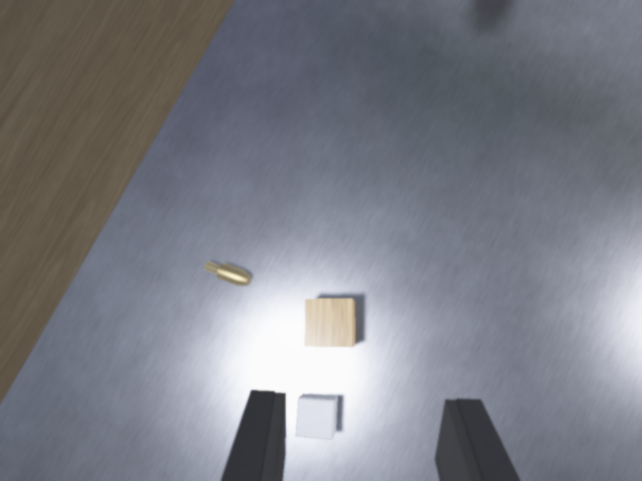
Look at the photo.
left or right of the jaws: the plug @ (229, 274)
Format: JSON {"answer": "left"}
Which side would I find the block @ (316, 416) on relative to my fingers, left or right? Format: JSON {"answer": "left"}
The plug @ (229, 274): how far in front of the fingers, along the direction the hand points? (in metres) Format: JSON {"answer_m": 0.262}
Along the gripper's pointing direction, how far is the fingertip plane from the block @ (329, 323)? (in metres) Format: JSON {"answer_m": 0.216}
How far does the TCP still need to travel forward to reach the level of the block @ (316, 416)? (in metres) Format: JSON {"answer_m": 0.186}
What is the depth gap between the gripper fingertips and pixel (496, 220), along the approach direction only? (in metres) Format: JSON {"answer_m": 0.281}
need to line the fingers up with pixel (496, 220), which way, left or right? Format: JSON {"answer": "right"}
